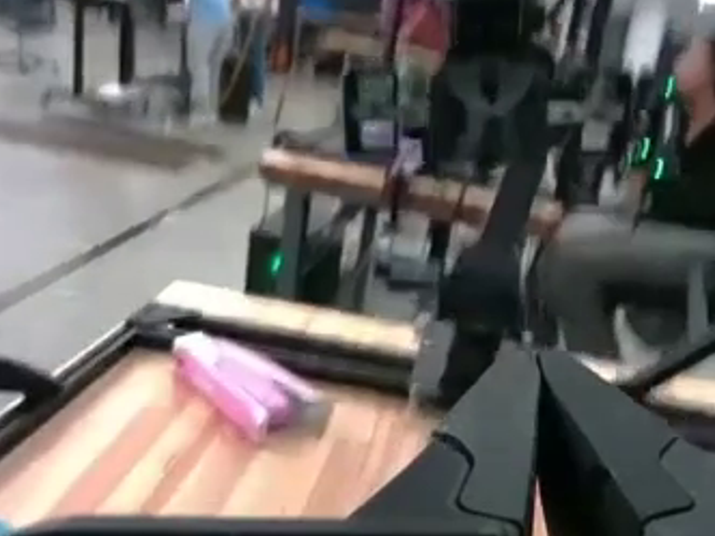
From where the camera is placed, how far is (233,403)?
69.7cm

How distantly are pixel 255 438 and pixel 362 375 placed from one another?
0.521 feet

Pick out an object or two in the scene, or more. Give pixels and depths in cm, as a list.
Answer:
- pink packet (240, 386): 71.1 cm

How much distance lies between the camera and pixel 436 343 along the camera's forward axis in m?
0.829

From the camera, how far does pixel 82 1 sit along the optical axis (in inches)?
219.37

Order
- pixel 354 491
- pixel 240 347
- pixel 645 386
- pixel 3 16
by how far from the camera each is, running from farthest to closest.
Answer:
pixel 3 16 > pixel 240 347 > pixel 645 386 > pixel 354 491

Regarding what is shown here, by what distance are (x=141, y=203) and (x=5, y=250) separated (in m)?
0.948

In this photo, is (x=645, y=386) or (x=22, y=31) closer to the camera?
(x=645, y=386)

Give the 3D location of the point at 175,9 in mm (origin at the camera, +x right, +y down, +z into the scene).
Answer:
(-1308, -1905, 5411)

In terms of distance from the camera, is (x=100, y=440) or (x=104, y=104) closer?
(x=100, y=440)

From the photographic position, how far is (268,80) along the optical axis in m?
5.312

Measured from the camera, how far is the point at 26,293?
2.993m

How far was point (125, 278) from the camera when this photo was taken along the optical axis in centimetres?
323.0

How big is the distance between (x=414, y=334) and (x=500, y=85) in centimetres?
48.9

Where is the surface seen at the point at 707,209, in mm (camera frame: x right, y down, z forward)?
(969, -162, 1803)

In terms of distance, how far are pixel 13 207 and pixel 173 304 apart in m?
3.350

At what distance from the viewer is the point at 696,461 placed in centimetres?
6.3

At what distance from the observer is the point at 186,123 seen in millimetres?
5765
